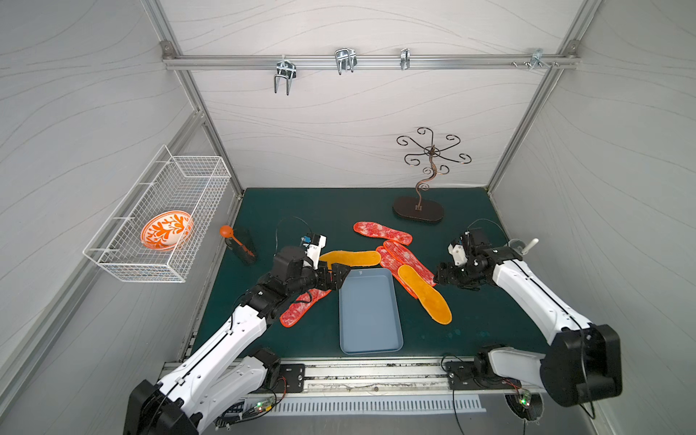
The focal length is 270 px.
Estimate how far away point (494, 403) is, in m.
0.720
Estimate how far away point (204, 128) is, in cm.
99.0
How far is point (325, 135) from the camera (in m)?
1.079
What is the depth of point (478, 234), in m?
0.694
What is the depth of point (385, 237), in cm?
107.2
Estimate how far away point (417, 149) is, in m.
0.938
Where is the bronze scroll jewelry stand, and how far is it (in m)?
(412, 207), 1.154 m
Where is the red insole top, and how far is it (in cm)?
(366, 228), 109.2 cm
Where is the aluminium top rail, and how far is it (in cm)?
(170, 62), 79.0 cm
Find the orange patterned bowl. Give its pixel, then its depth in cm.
(165, 230), 67.5 cm
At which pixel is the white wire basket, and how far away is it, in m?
(156, 235), 0.658 m
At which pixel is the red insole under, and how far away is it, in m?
(386, 261), 0.995 m
